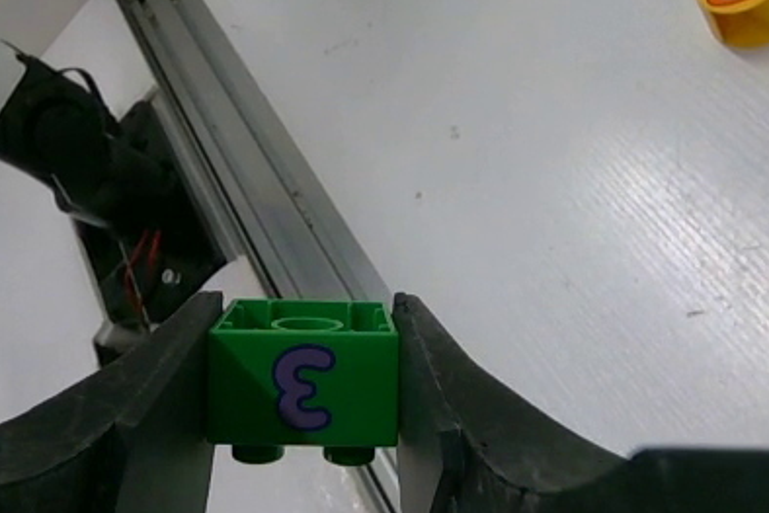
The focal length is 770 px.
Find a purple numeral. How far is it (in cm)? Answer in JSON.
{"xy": [295, 359], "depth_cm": 12.2}
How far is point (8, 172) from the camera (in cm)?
73.9
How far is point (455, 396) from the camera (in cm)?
9.2
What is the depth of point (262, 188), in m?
0.515
